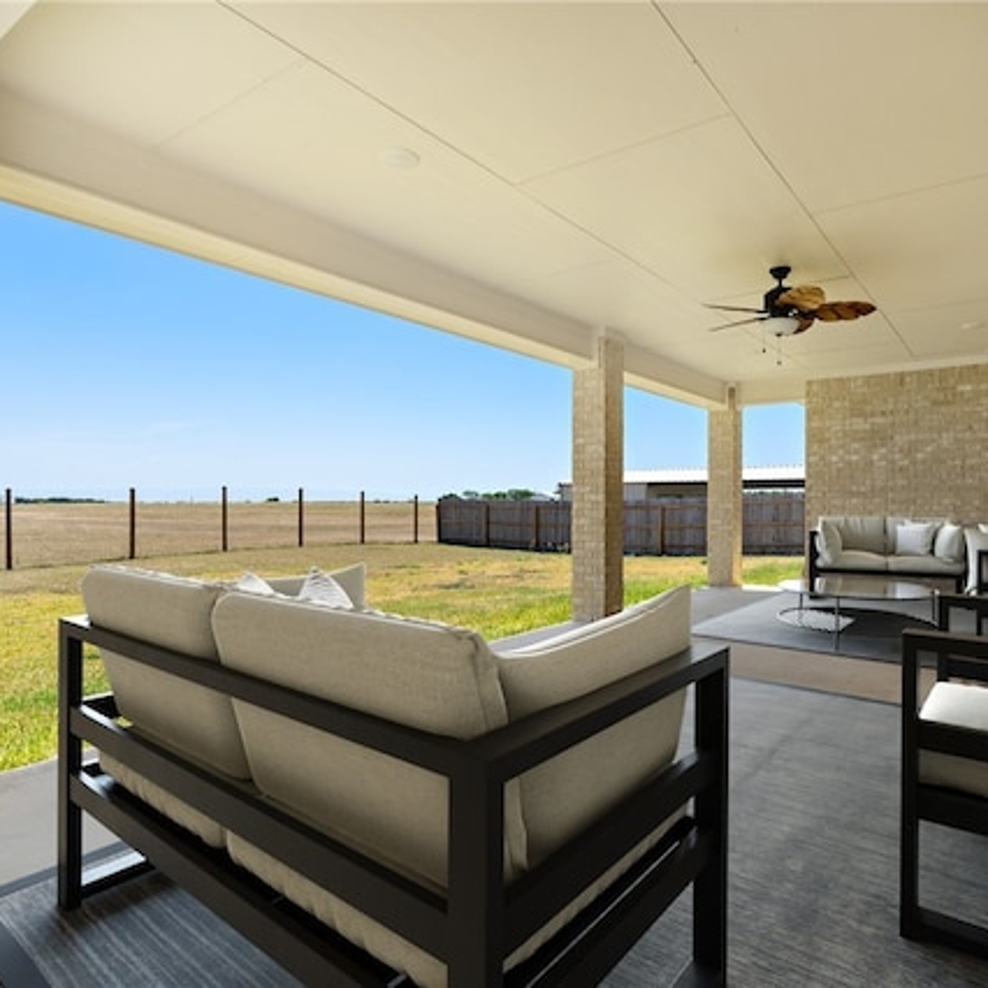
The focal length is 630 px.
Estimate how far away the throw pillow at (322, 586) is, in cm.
191.7
